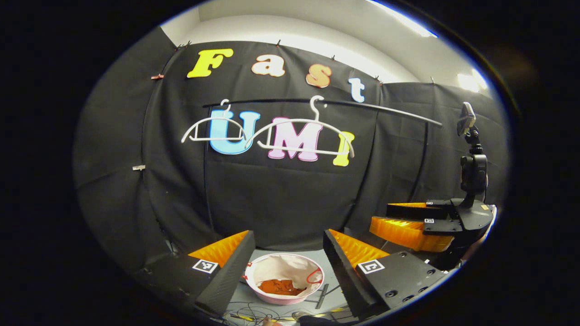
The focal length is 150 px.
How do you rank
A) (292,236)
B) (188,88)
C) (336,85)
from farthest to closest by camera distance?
(292,236) → (336,85) → (188,88)

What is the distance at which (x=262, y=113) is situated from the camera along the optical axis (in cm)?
89.0

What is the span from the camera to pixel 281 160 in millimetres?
950

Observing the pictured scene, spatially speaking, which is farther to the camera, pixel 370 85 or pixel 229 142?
pixel 370 85

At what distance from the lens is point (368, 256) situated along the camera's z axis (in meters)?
0.076

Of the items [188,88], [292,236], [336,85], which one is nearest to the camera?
[188,88]

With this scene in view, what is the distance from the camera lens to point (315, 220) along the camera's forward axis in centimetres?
111.0

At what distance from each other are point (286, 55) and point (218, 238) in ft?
6.069

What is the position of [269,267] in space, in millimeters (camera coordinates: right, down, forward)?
(-120, 673, 620)

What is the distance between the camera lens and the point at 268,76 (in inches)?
33.52

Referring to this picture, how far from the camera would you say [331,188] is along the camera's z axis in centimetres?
107.9

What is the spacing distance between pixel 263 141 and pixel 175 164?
2.213ft

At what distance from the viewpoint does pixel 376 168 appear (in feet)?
3.113

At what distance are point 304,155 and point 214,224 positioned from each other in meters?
0.953

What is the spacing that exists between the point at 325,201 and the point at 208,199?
33.25 inches

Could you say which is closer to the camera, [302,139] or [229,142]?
[229,142]

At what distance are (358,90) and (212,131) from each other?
1.161 metres

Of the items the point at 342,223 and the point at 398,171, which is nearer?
the point at 398,171

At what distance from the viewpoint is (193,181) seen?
0.846 meters

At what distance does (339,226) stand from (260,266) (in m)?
0.867

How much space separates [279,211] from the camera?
1.023 metres

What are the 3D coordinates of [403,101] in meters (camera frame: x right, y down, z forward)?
(0.903, -0.562, 0.800)

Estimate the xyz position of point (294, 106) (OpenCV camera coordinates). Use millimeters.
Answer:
(28, -440, 930)
